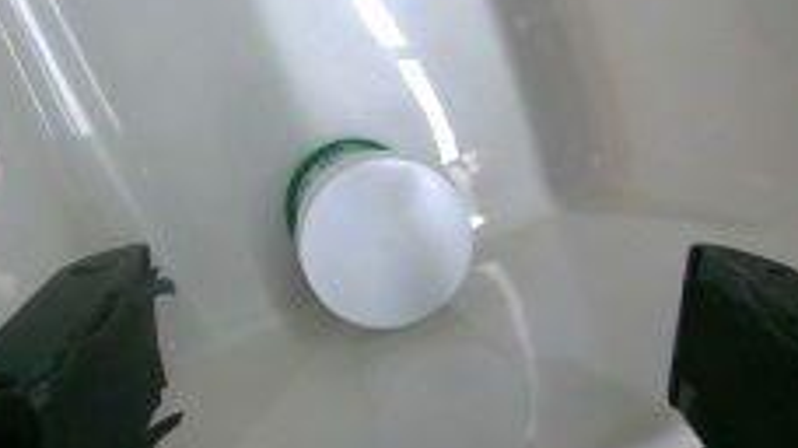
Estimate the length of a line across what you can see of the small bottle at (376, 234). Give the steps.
True size ≈ 4.0 cm
Endpoints: (292, 234), (470, 234)
Size in the image = 470 - 292 = 178 px
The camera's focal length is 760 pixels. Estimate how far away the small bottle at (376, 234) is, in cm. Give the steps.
Distance = focal length × true size / size in the image = 760 × 4.0 / 178 = 17.1 cm
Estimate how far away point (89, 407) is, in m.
0.077
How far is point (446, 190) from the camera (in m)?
0.170
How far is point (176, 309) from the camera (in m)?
0.223
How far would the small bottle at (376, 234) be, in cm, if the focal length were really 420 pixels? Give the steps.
Distance = focal length × true size / size in the image = 420 × 4.0 / 178 = 9.4 cm
